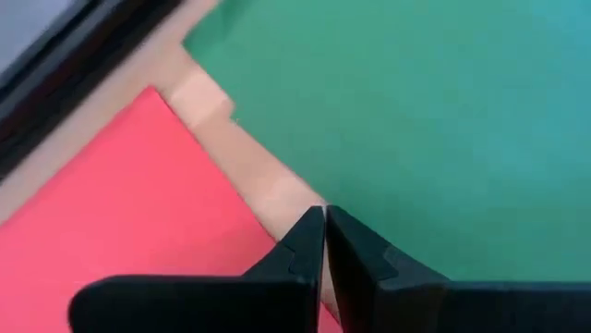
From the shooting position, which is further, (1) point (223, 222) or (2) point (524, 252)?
(1) point (223, 222)

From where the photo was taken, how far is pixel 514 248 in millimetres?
98

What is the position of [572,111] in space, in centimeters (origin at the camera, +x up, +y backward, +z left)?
(1.9, -9.9, -9.2)

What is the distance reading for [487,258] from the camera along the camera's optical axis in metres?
0.099

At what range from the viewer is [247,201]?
120 mm

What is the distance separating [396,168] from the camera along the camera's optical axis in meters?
0.109

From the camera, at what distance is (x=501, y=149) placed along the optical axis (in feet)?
0.336

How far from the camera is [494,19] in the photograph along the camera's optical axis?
0.356 feet

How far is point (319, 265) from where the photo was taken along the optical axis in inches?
2.55

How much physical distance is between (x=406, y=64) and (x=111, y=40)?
0.129 meters

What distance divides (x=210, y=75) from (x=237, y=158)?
4.0 cm

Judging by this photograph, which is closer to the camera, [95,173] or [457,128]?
[457,128]

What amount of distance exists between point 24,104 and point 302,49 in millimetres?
127

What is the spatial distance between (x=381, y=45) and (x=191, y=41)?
0.275 feet

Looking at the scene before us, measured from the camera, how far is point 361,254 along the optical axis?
6.9 centimetres

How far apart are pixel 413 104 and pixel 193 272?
0.108m

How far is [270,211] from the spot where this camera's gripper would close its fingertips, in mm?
23

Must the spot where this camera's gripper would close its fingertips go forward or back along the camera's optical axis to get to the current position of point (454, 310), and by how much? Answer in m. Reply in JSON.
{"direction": "back", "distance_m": 0.074}

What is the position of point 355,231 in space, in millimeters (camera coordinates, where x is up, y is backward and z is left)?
(-17, -82, -16)

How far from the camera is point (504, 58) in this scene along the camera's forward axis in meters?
0.106

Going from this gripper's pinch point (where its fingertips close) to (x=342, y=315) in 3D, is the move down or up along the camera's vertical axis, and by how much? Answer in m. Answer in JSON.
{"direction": "down", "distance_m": 0.022}

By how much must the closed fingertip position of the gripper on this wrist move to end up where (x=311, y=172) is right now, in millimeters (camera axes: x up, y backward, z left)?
(18, -6, 5)

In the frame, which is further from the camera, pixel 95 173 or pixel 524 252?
pixel 95 173

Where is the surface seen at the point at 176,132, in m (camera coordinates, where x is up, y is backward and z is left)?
(0.016, -0.130, 0.053)

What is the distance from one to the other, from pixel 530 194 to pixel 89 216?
0.176 meters
